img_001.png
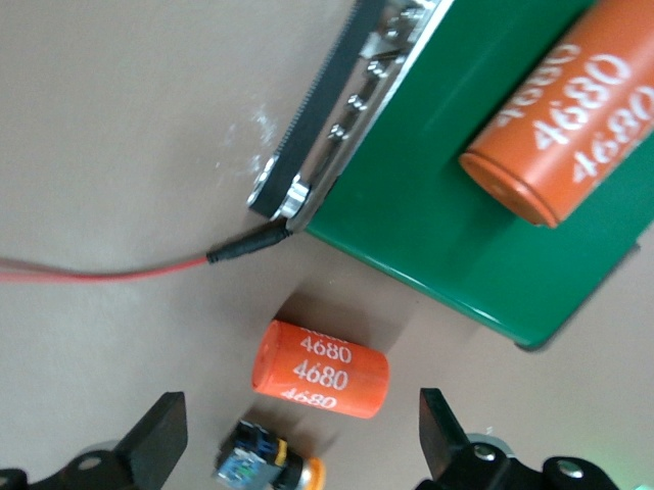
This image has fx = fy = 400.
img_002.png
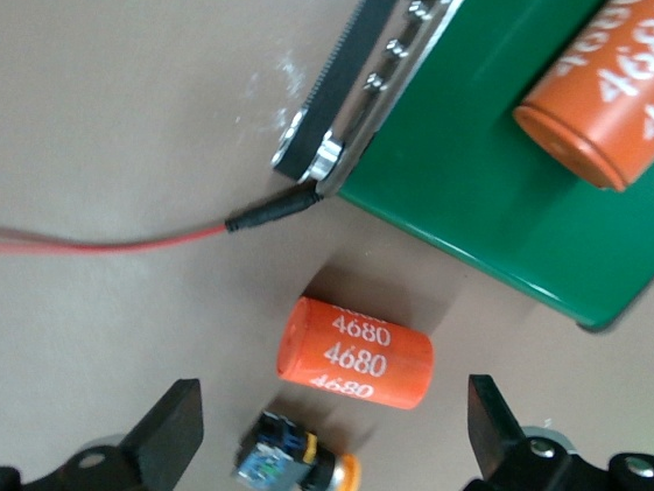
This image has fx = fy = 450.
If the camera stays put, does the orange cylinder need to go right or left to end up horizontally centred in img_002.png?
left
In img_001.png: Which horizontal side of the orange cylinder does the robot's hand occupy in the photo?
left
